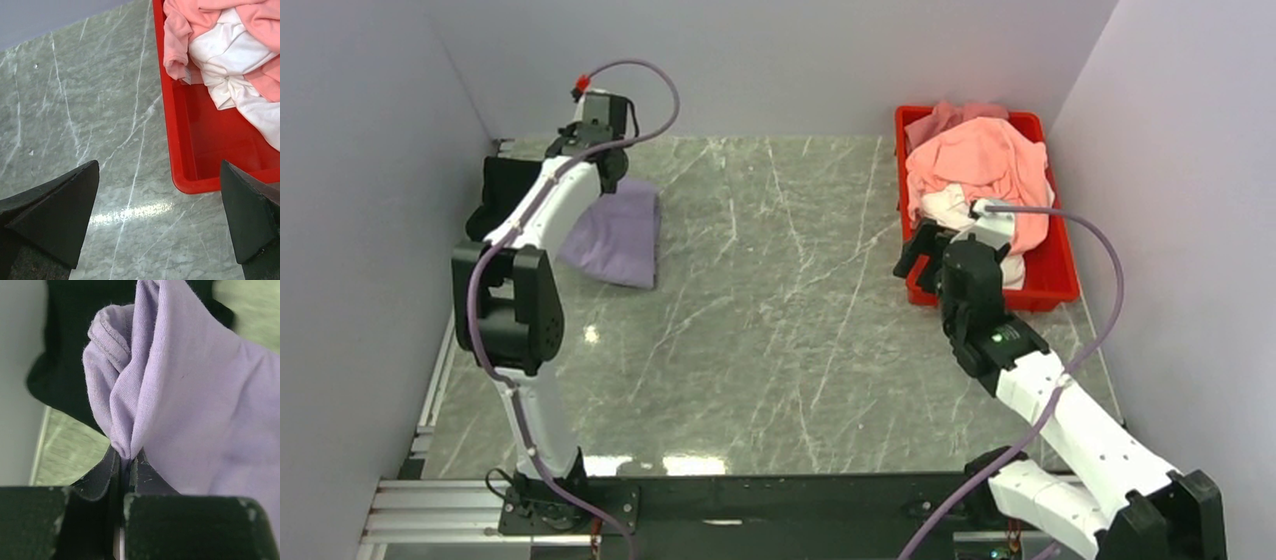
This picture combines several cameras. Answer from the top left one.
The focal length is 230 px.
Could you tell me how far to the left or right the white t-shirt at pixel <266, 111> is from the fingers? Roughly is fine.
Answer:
It comes to 14 centimeters to the right.
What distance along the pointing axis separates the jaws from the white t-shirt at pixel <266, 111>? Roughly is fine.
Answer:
Roughly 15 centimeters.
